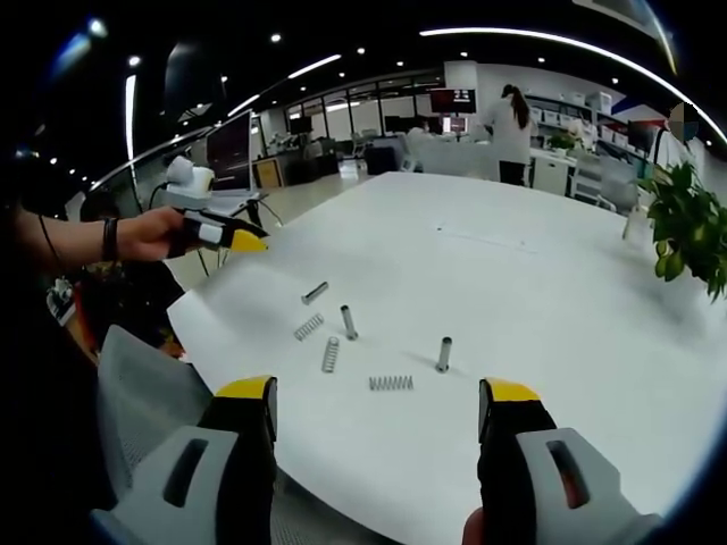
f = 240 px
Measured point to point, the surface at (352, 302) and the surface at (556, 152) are 363.3 centimetres apart.
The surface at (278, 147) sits 478.9 centimetres from the camera.
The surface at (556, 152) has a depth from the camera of 226.7 centimetres.
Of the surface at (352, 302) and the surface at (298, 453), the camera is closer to the surface at (298, 453).
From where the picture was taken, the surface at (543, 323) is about 30.6 centimetres away.
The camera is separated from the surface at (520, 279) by 39.6 centimetres.
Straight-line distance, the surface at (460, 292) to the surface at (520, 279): 13.2 centimetres.
